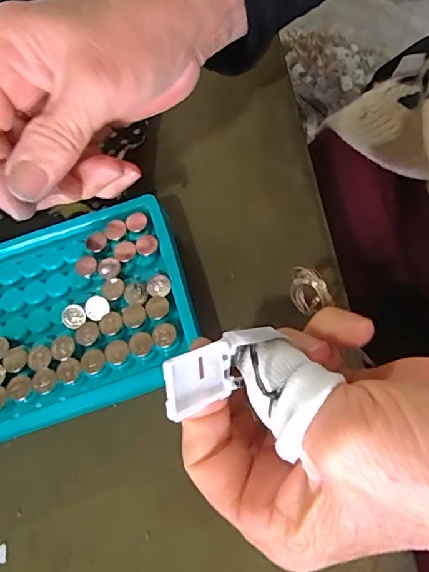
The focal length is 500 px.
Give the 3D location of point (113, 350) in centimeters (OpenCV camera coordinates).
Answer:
(-4.6, 2.8, 23.8)

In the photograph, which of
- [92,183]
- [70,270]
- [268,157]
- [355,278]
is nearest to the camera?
[92,183]

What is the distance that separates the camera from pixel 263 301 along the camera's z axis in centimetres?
26.3

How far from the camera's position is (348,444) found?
0.141 m

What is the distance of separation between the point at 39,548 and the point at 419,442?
0.180 m

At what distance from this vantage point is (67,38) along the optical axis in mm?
194

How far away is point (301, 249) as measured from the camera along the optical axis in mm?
273

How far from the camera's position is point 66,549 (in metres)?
0.236

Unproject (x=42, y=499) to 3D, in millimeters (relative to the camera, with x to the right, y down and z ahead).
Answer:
(-77, 96, 244)

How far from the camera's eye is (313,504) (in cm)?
15.7

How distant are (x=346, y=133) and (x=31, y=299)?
25.1 cm

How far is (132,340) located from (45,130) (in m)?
0.100

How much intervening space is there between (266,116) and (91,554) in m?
0.251

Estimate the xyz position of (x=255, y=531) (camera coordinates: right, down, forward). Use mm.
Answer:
(14, 78, 167)

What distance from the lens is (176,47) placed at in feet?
0.685

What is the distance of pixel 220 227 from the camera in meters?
0.284

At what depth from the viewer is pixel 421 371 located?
0.581 ft

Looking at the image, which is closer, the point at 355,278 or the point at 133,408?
the point at 133,408

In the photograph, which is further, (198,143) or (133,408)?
(198,143)

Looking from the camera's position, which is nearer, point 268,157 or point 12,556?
point 12,556

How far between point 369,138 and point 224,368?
242 millimetres

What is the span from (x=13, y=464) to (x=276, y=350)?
152 mm

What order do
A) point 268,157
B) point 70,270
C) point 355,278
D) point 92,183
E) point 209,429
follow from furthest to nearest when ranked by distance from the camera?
point 355,278, point 268,157, point 70,270, point 92,183, point 209,429
